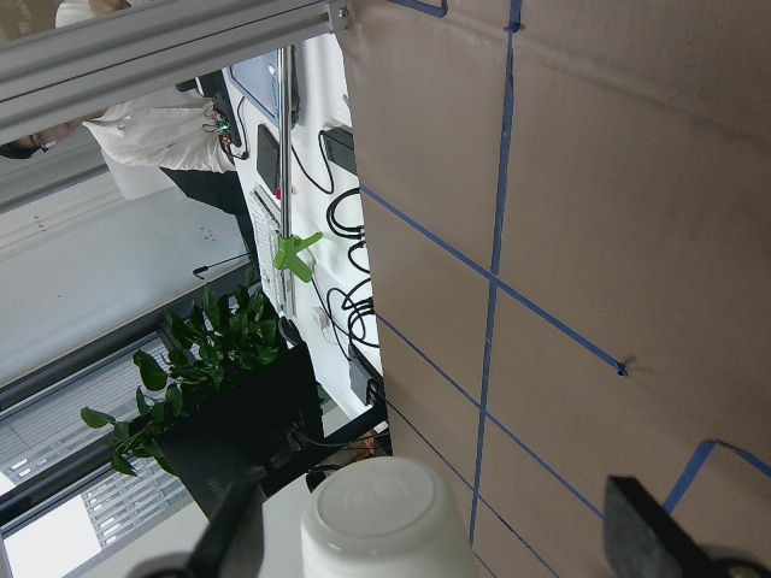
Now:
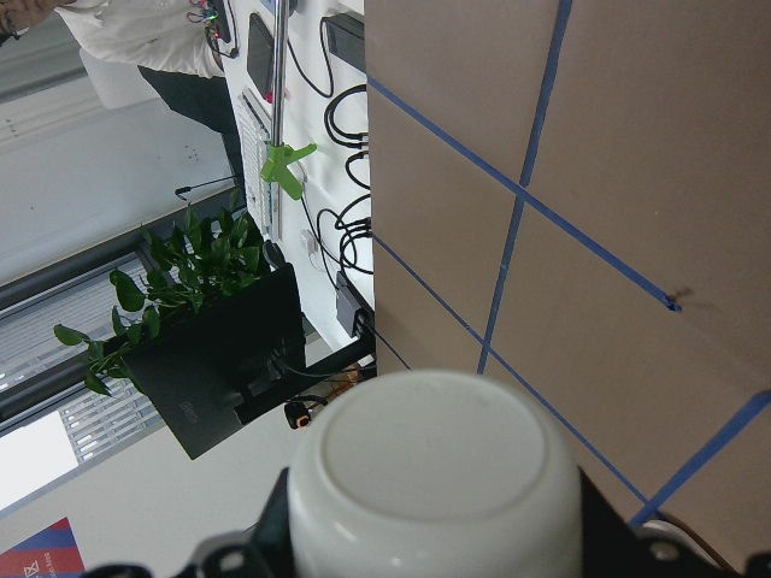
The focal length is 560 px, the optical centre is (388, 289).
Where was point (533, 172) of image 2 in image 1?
[500, 263]
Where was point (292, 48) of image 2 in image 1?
[295, 153]
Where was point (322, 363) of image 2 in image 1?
[340, 431]
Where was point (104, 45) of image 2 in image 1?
[127, 151]
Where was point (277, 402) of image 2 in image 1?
[299, 473]
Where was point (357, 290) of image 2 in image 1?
[367, 361]
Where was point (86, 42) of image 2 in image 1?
[111, 150]
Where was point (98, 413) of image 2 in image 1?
[120, 494]
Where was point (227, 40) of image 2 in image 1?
[238, 145]
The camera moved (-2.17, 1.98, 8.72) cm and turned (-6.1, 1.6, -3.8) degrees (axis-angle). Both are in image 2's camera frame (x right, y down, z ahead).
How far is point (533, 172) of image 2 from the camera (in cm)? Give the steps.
Match in image 1: (500, 263)
Lens distortion: small
With the camera's turn undone = (500, 263) rotated by (6.1, -1.6, 3.8) degrees = (488, 210)
Shift in x = 488 - 533 = -45 px
Pixels from centre = 488 - 388 = 100 px
Depth = (focal length · move right - pixels from centre · move ahead) / shift = (560 · (-2.17) - 100 · 8.72) / (-45) = (-1215.2 - 872) / (-45) = -2087.2 / (-45) = 46.4 cm
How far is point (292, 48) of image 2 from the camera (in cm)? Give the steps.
Match in image 1: (295, 153)
Lens distortion: small
With the camera's turn undone = (295, 153) rotated by (6.1, -1.6, 3.8) degrees = (287, 80)
Shift in y = 80 - 48 = 32 px
Pixels from centre = 80 - 289 = -209 px
Depth = (focal length · move down - pixels from centre · move ahead) / shift = (560 · 1.98 - (-209) · 8.72) / 32 = (1108.8 - (-1822.48)) / 32 = 2931.28 / 32 = 91.6 cm
